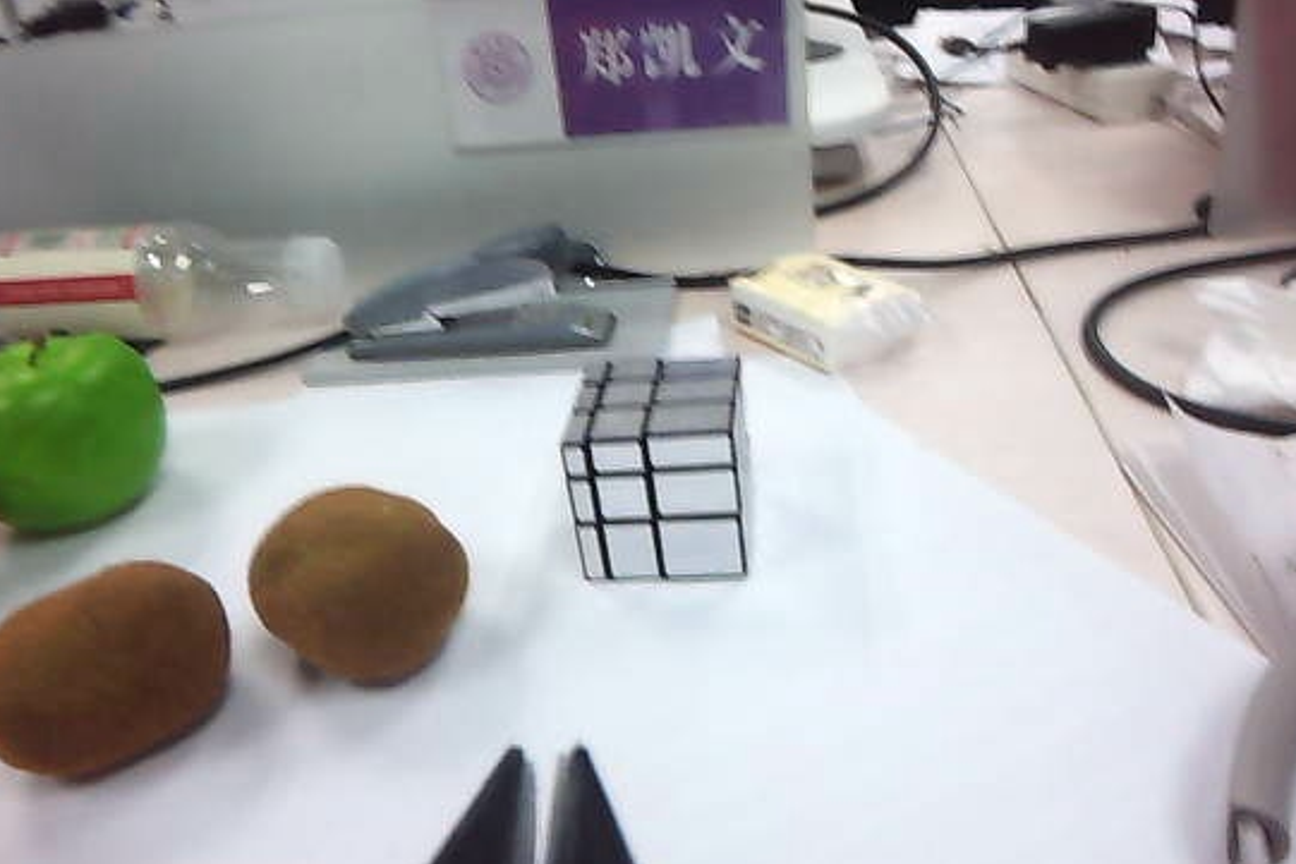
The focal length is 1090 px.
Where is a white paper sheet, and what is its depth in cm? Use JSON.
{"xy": [937, 714], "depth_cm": 30.8}
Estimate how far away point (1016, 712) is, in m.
0.305
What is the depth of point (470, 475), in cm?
45.2
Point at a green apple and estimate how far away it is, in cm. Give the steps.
Position in the image: (53, 420)
Opposite edges: (40, 343), (71, 527)
Span in pixels = sqrt((71 - 40)**2 + (527 - 343)**2) = 187 px
Physical span ~ 7.5 cm
Distance from the camera = focal length * physical span / span in pixels = 1090 * 7.5 / 187 = 43.7 cm
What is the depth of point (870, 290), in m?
0.503
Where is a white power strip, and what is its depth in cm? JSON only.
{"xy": [1124, 92], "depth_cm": 77.6}
